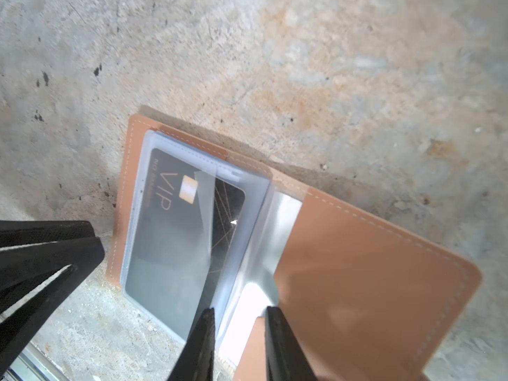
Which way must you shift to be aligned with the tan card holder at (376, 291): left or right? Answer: right
